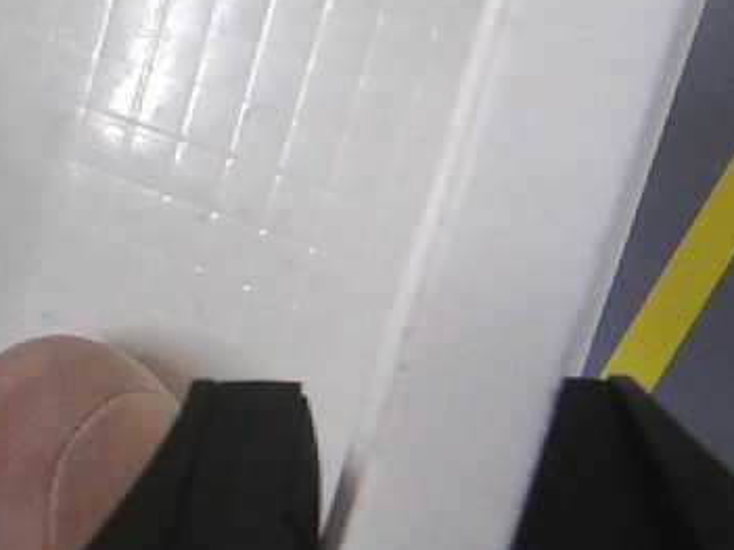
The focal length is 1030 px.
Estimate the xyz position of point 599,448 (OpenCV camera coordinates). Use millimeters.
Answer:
(22, 16, 100)

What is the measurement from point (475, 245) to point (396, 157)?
0.725 ft

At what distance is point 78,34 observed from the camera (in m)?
0.340

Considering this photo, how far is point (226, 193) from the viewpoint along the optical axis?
33.2 cm

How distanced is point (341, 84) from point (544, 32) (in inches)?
9.01

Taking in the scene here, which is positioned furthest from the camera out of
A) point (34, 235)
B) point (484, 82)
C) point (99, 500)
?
point (34, 235)

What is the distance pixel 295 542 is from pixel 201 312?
0.249 meters

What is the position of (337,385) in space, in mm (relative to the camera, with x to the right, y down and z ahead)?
(-9, 34, 323)

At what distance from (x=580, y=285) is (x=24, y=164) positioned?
0.291 m

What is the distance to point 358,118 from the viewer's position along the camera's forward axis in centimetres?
31.7

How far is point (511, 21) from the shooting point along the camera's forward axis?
0.093 m

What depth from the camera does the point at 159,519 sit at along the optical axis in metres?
0.090

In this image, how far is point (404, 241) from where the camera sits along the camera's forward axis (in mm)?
315

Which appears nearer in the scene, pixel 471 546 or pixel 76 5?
pixel 471 546

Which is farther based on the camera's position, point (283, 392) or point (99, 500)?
point (99, 500)

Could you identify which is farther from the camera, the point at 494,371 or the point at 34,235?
the point at 34,235

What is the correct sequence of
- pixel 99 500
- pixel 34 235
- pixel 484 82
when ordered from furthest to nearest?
pixel 34 235
pixel 99 500
pixel 484 82

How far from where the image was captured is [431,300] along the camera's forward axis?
9.6 cm

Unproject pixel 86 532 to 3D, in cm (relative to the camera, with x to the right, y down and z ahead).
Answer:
(-7.0, 6.4, 27.3)

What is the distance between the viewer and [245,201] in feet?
1.085

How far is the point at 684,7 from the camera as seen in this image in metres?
0.093
